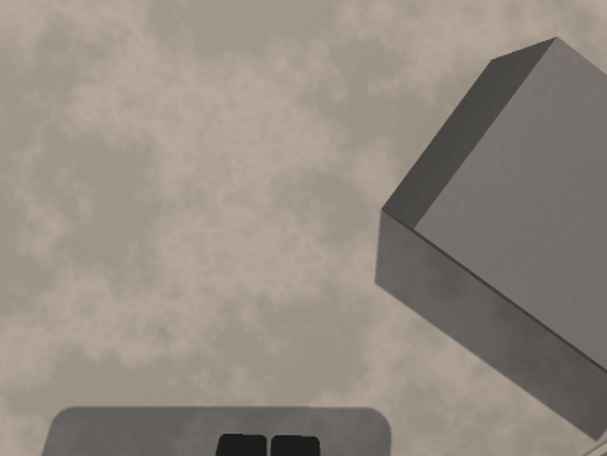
Out of point (416, 428) and the block near (594, 224), closest to the camera is the block near (594, 224).
The distance between the lens and point (501, 236) is 11.2 cm.
Point (135, 213) is at a depth of 14.0 cm.
The depth of point (366, 314) is 14.4 cm.
Measured in 3D, the distance from point (135, 213) to the block near (594, 224) is 8.1 cm.
Measured from the camera, point (512, 46) is 14.0 cm away.
